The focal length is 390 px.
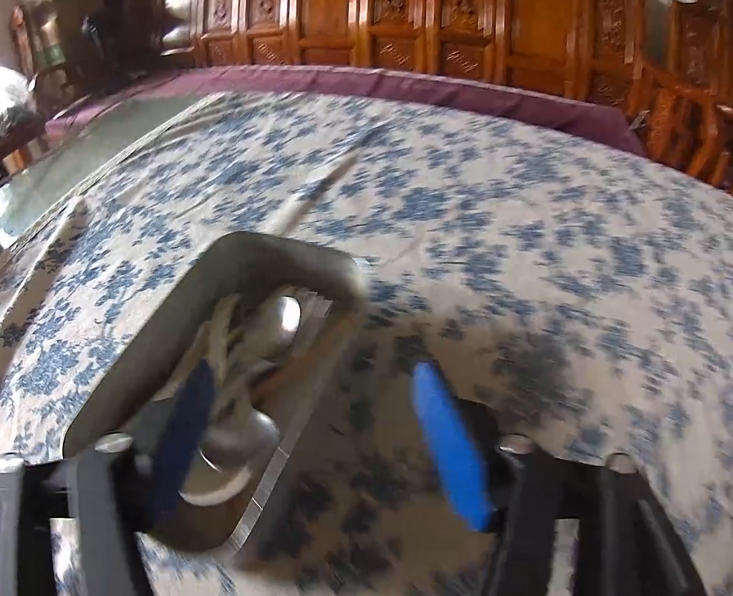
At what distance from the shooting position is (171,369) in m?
0.248

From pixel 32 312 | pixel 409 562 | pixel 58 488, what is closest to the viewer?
pixel 58 488

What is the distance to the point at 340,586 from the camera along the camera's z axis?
0.167 meters

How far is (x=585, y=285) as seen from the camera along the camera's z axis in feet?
1.030

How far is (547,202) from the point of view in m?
0.398

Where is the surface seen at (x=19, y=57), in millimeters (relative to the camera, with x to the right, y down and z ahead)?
(-1588, -1115, 978)

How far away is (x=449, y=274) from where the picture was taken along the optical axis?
0.323 metres

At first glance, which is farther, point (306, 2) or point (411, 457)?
point (306, 2)

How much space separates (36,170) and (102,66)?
1.100 meters

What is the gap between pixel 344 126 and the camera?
0.523 metres

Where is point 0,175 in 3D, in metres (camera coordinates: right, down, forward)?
(-1.172, -0.379, 0.783)

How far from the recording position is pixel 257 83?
1046 millimetres

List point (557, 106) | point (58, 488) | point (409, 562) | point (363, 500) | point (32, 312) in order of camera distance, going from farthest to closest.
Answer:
point (557, 106) → point (32, 312) → point (363, 500) → point (409, 562) → point (58, 488)

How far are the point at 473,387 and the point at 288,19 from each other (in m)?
1.381

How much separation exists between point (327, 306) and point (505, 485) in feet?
0.740

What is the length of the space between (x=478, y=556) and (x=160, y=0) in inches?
78.20

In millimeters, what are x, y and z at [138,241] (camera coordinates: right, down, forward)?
(-240, -58, 357)

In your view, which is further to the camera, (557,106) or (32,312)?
(557,106)

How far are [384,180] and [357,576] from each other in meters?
0.376

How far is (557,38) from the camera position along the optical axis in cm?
87.3

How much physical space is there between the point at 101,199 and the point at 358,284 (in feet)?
1.309

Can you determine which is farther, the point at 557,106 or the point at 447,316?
the point at 557,106

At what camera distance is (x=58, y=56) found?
106.1 centimetres
